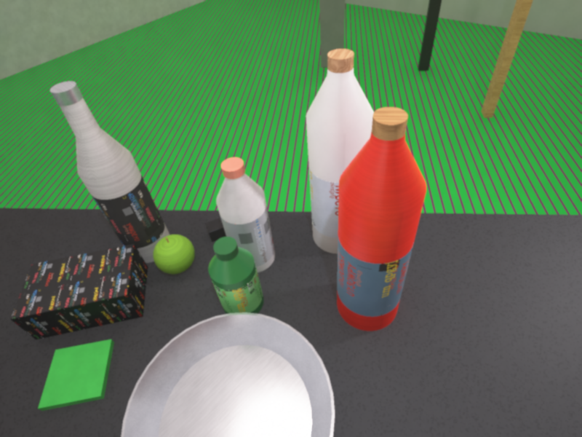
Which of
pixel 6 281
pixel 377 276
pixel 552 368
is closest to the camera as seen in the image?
pixel 377 276

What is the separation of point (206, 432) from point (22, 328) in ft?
1.013

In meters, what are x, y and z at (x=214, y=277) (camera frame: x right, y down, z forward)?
(-0.100, 0.077, 0.481)

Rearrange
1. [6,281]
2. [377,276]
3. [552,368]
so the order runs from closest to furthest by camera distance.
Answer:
[377,276], [552,368], [6,281]

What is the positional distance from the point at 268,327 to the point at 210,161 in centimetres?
159.1

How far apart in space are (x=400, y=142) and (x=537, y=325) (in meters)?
0.364

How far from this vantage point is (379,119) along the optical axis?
1.051 ft

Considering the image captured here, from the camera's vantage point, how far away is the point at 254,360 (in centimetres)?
49.5

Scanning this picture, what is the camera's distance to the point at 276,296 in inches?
22.27

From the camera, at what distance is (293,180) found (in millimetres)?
1796

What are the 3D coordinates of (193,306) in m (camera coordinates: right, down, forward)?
(-0.150, 0.135, 0.566)

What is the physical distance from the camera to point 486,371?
46.5 cm

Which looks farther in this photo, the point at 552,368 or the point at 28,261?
the point at 28,261

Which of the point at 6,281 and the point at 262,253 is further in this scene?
the point at 6,281

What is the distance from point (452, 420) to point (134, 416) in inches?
14.55

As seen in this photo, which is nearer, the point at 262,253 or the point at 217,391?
the point at 217,391

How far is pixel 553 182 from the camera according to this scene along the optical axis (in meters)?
1.642

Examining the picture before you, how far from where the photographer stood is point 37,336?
0.541m

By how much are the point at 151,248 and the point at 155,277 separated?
4.8cm

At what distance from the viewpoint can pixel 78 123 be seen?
465 mm

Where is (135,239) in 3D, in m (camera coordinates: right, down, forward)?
(-0.250, 0.035, 0.591)

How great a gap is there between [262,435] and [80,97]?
18.24 inches

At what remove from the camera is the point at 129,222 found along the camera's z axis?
0.564 meters
